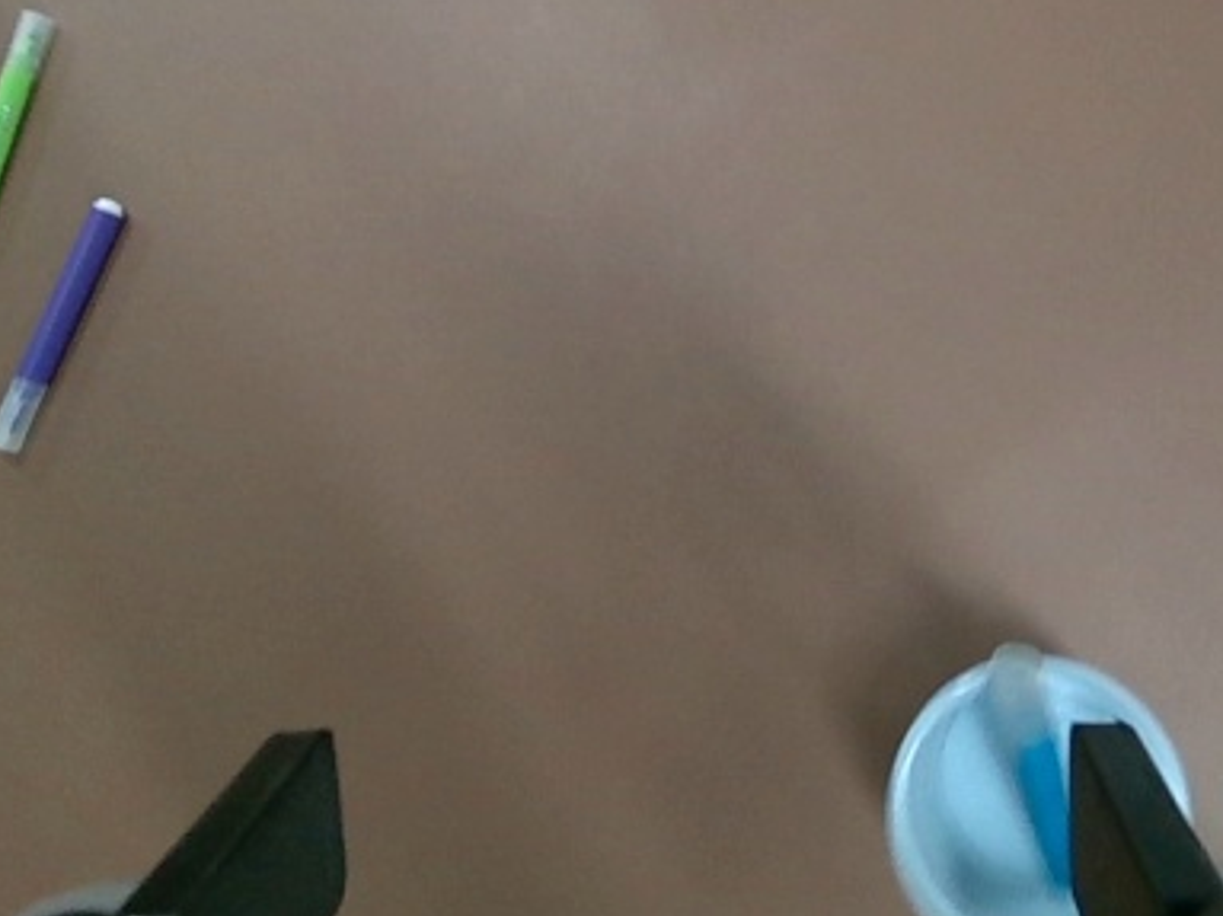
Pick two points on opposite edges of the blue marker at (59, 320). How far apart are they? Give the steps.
True span ≈ 13.2 cm
Endpoints: (0, 452), (114, 202)
Span in pixels = √((114 - 0)² + (452 - 202)²) = 275 px
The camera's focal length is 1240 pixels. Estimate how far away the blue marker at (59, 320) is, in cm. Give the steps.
Distance = focal length × true span / span in pixels = 1240 × 13.2 / 275 = 59.5 cm
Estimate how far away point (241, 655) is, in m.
0.547
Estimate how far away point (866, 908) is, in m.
0.465
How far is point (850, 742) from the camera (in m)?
0.483
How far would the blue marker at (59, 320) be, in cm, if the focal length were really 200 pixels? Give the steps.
Distance = focal length × true span / span in pixels = 200 × 13.2 / 275 = 9.6 cm
